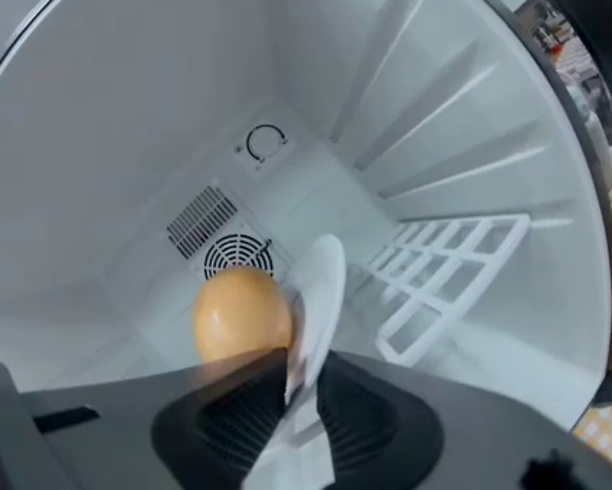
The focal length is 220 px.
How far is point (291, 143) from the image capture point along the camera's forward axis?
0.789ft

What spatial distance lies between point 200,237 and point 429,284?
0.233 m

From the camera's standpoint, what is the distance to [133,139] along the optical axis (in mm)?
132

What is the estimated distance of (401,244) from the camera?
0.648ft

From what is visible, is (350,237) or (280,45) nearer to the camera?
(280,45)

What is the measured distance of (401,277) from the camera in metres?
0.153

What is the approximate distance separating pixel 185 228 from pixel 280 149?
14.7 centimetres

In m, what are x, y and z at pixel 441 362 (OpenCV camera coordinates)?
(0.178, 0.154, 0.241)

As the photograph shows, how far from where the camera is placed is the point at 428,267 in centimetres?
13.6

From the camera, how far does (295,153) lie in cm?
24.1

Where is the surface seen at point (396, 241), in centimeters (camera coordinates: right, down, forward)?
(9.2, -0.3, 21.2)

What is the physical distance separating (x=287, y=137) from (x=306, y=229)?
112 millimetres

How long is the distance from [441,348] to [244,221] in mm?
299

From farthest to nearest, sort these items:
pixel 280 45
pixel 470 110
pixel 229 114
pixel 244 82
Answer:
pixel 229 114, pixel 244 82, pixel 280 45, pixel 470 110

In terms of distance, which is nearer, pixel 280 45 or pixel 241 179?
pixel 280 45

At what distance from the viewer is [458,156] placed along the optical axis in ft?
0.357

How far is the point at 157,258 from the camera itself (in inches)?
9.36

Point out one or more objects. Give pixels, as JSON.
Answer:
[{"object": "orange", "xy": [242, 316]}, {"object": "plate", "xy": [314, 304]}]
